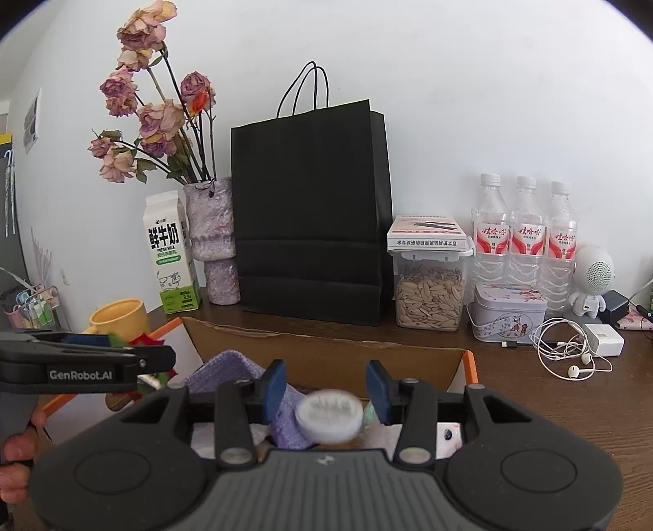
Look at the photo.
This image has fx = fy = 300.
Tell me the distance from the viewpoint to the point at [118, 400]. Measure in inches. It's about 9.7 inches away.
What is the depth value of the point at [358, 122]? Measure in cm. About 36.0 centimeters.
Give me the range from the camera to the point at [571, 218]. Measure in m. Estimated at 0.348 meters.
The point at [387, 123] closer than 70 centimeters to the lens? Yes.
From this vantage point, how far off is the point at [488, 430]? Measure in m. I'd say 0.060 meters.
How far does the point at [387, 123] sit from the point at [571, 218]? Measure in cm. About 33.9 centimeters, straight-line.
